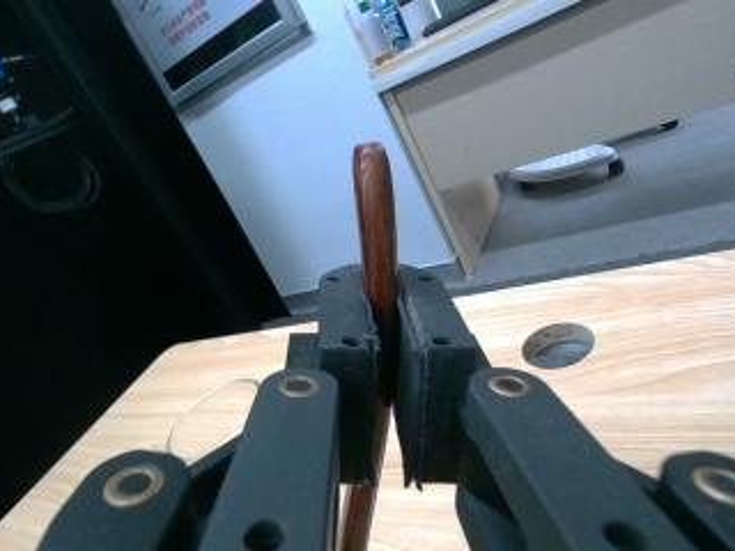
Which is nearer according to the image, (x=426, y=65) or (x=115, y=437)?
(x=115, y=437)

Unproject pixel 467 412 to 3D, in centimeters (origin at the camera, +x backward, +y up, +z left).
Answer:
(-7.4, -2.0, -1.4)

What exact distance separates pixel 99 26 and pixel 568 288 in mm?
1530

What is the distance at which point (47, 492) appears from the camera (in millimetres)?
512

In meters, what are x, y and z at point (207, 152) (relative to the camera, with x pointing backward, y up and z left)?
(-1.751, 0.441, 0.573)

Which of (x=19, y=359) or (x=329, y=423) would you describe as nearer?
(x=329, y=423)

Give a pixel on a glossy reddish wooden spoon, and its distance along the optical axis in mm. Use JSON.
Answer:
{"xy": [373, 219], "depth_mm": 94}

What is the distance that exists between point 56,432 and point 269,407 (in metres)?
1.569

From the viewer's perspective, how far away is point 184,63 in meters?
1.638

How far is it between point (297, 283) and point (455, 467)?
185.2 cm

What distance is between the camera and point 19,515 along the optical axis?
1.635ft

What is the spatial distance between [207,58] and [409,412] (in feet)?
5.822

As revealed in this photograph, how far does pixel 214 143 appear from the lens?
1.728 metres

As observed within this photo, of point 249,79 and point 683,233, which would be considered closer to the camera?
point 683,233

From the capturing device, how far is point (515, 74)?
1321 millimetres

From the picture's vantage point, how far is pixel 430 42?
1.363m

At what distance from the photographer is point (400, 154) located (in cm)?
154.9

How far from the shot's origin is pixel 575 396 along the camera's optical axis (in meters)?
0.322
